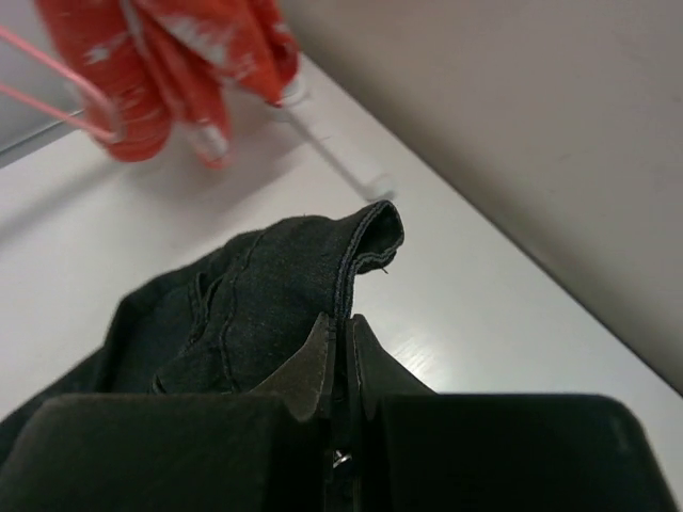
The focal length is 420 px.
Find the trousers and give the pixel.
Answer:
(288, 288)

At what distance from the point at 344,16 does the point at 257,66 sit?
0.693 feet

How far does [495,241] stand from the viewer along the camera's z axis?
1.386 feet

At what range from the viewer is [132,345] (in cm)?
27.2

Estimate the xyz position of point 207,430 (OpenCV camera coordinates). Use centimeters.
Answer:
(-1.1, 1.3, 3.3)

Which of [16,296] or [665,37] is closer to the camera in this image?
[665,37]

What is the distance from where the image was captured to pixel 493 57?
0.35 m

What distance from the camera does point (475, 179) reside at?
1.483 ft

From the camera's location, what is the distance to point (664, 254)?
1.065ft

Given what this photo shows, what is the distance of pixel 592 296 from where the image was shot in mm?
403

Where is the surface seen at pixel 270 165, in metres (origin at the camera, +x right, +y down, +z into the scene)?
(-0.085, -0.104, 0.470)

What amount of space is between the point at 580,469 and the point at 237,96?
55.3 centimetres

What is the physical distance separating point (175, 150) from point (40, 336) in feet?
0.77

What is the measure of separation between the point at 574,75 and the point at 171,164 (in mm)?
403

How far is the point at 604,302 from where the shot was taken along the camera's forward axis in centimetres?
39.7

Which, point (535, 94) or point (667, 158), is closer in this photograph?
point (667, 158)

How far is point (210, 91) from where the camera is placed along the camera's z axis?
12.65 inches

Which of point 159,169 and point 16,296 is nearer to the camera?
point 16,296
